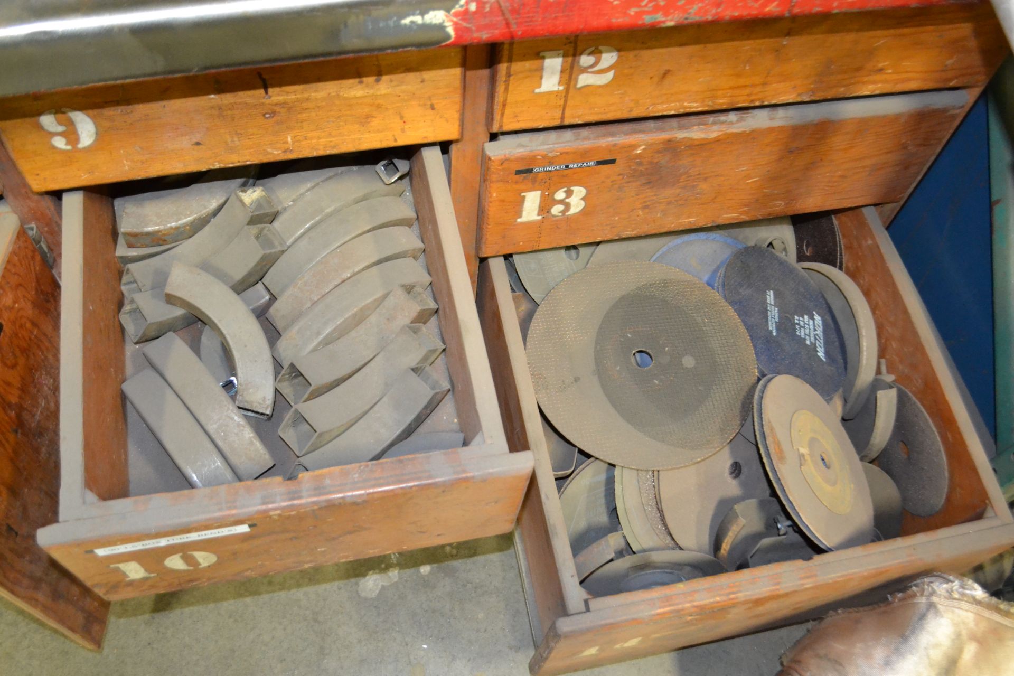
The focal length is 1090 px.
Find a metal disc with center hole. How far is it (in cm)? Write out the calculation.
Position in the image: (640, 365)
Opposite edges: (534, 318), (748, 412)
Size in the image = √((748 − 534)² + (412 − 318)²) = 234 px
Real size ≈ 23.3 cm
Depth = focal length × real size ÷ size in the image = 1090 × 23.3 ÷ 234 = 108.5 cm
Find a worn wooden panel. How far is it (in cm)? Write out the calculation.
Position in the image: (295, 519)
Opposite edges: (52, 555), (526, 482)
Size in the image = √((526 − 52)² + (555 − 482)²) = 480 px
Real size ≈ 35.4 cm
Depth = focal length × real size ÷ size in the image = 1090 × 35.4 ÷ 480 = 80.4 cm
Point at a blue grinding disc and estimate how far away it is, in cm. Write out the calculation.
Position in the image: (784, 319)
Opposite edges: (735, 252), (836, 390)
Size in the image = √((836 − 735)² + (390 − 252)²) = 171 px
Real size ≈ 18.0 cm
Depth = focal length × real size ÷ size in the image = 1090 × 18.0 ÷ 171 = 114.7 cm
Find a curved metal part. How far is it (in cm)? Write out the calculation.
Position in the image: (357, 391)
Opposite edges: (288, 444), (432, 337)
Size in the image = √((432 − 288)² + (444 − 337)²) = 179 px
Real size ≈ 14.9 cm
Depth = focal length × real size ÷ size in the image = 1090 × 14.9 ÷ 179 = 90.7 cm
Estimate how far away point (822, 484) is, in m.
1.021
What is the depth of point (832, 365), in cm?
113.0
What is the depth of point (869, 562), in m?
0.949
